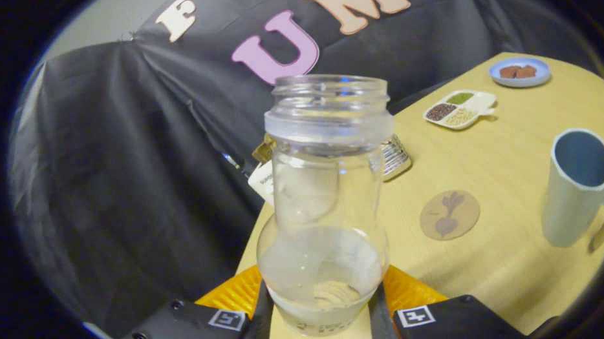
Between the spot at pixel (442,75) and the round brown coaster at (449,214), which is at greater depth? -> spot at pixel (442,75)
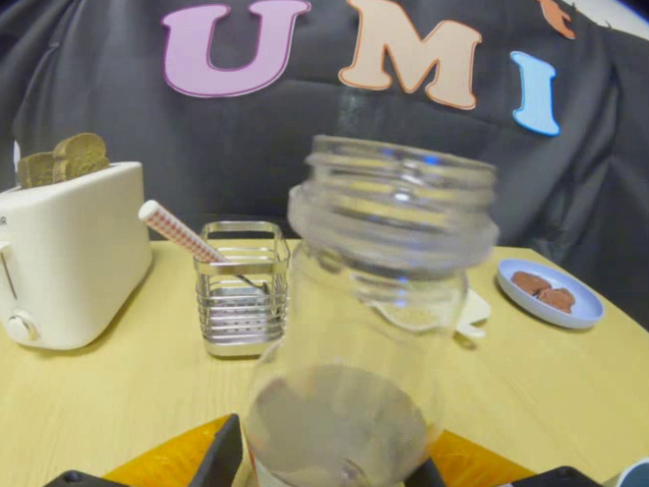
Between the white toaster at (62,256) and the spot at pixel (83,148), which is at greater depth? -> spot at pixel (83,148)
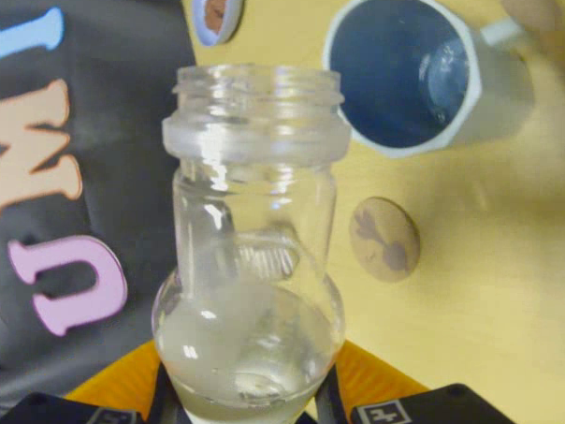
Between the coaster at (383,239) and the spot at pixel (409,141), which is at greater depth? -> coaster at (383,239)
